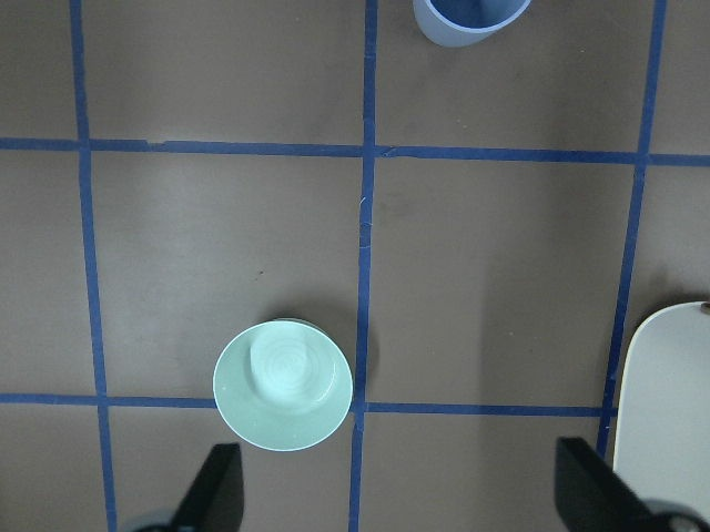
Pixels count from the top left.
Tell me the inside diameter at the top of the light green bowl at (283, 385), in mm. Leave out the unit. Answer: 108
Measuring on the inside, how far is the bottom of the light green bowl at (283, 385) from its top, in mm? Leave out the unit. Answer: 43
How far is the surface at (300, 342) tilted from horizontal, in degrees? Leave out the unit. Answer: 7
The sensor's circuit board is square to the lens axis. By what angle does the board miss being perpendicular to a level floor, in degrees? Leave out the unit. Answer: 78
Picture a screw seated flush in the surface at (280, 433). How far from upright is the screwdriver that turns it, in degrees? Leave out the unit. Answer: 75
